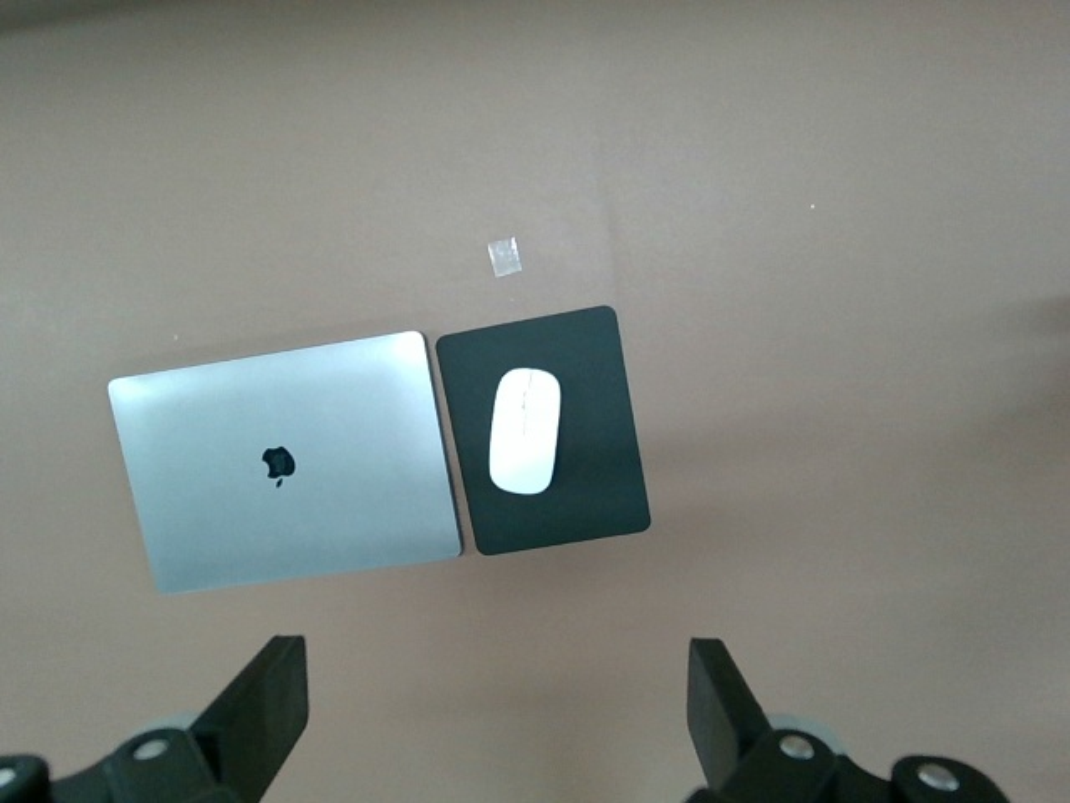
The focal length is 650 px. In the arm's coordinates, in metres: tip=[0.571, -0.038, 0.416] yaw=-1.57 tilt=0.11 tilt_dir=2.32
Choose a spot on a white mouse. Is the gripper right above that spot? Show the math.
White mouse: pixel (529, 392)
Spot straight below the gripper: (565, 403)
Error right in the image ≈ -0.032 m
Error up in the image ≈ 0.010 m
Image right, in the arm's axes = (cos(yaw), sin(yaw)) = (cos(-1.57), sin(-1.57)) = (0.001, -1.000)
Image up, in the arm's axes = (-sin(yaw), cos(yaw)) = (1.000, 0.001)
Move = error right * image right + error up * image up = -0.032 * (0.001, -1.000) + 0.010 * (1.000, 0.001) = (0.010, 0.032) m
Goal = tip + move = (0.571, -0.038) + (0.010, 0.032) = (0.581, -0.006) m
Distance to move = sqrt(0.010^2 + 0.032^2) = 0.034 m
Lined up (within 0.02 m)? 0.034 >= 0.02, so no
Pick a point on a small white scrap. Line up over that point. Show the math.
Small white scrap: pixel (504, 251)
Spot straight below the gripper: (565, 403)
Error right in the image ≈ -0.053 m
Error up in the image ≈ 0.133 m
Image right, in the arm's axes = (cos(yaw), sin(yaw)) = (cos(-1.57), sin(-1.57)) = (0.001, -1.000)
Image up, in the arm's axes = (-sin(yaw), cos(yaw)) = (1.000, 0.001)
Move = error right * image right + error up * image up = -0.053 * (0.001, -1.000) + 0.133 * (1.000, 0.001) = (0.133, 0.053) m
Goal = tip + move = (0.571, -0.038) + (0.133, 0.053) = (0.704, 0.015) m
Distance to move = sqrt(0.133^2 + 0.053^2) = 0.143 m
Lined up before the move (within 0.02 m)? 0.143 >= 0.02, so no
